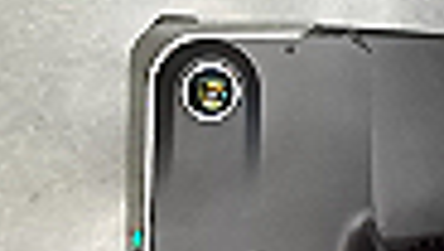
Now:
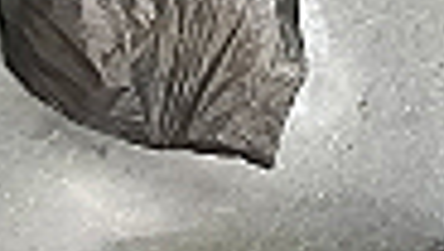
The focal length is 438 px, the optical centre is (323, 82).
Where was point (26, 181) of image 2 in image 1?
out of view
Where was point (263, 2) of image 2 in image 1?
out of view
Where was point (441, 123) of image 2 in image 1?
out of view
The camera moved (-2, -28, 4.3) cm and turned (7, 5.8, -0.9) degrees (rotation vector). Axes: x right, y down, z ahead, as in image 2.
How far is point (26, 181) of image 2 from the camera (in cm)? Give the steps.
Match in image 1: out of view, so can't triangulate
Estimated depth ≈ 55.9 cm
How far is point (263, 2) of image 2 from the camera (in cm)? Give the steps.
Match in image 1: out of view, so can't triangulate
Estimated depth ≈ 47.5 cm
